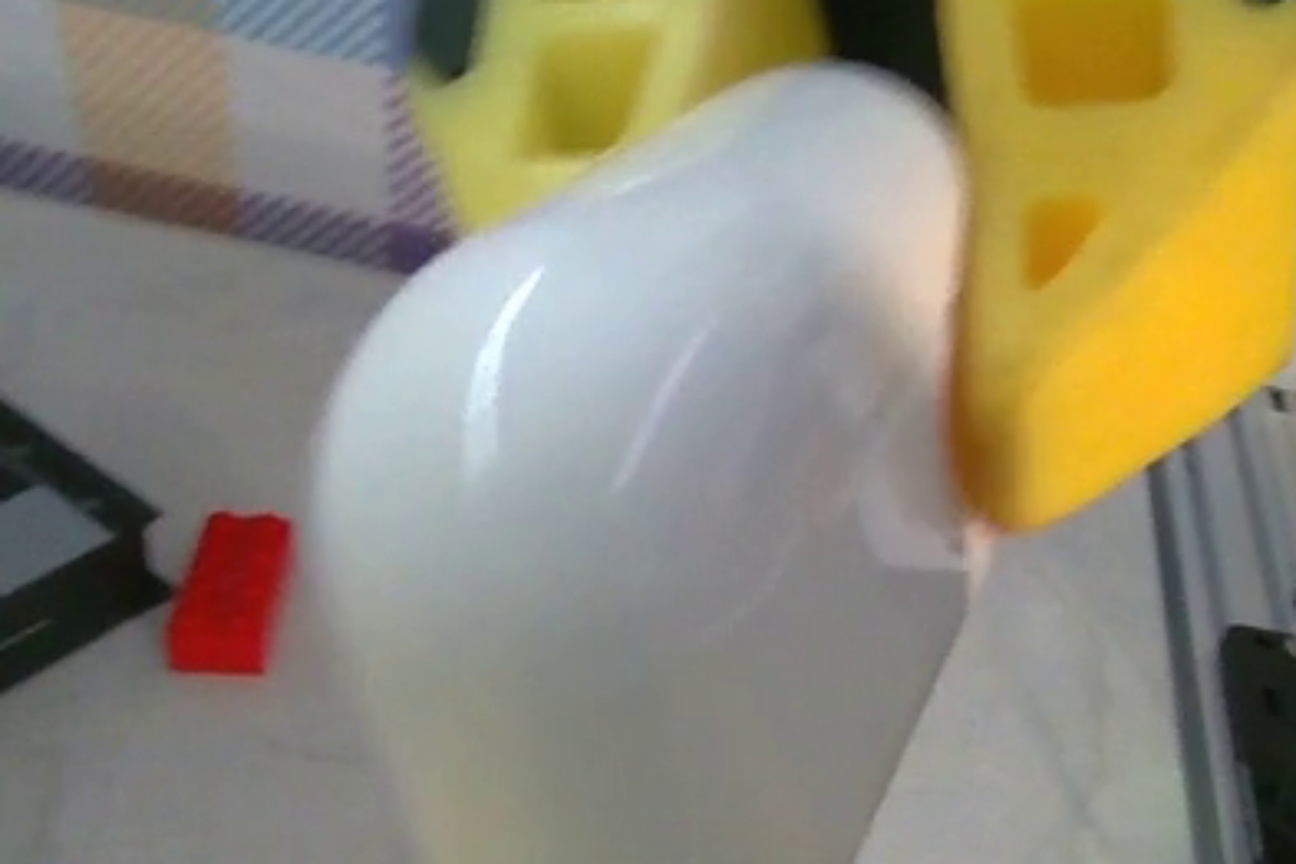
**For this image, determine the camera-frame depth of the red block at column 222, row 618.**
45.4 centimeters

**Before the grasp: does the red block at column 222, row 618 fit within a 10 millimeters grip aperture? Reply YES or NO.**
NO

